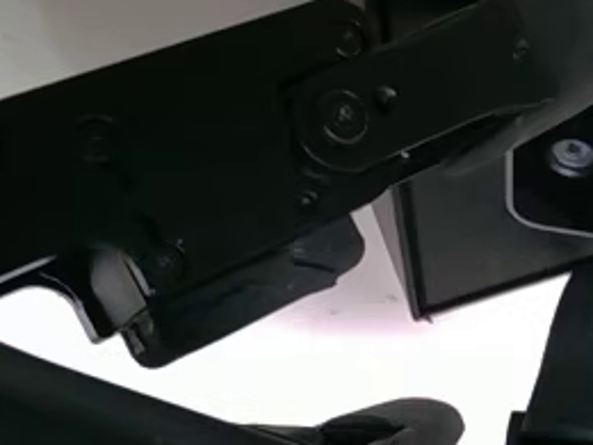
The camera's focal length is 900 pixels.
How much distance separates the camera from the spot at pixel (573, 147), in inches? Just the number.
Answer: 5.9
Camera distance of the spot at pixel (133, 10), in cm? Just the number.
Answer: 16.4
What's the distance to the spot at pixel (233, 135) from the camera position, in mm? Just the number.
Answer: 89
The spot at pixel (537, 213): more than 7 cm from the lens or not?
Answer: yes
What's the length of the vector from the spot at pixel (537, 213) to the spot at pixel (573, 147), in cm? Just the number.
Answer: 1.5
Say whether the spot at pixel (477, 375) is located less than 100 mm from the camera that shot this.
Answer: no
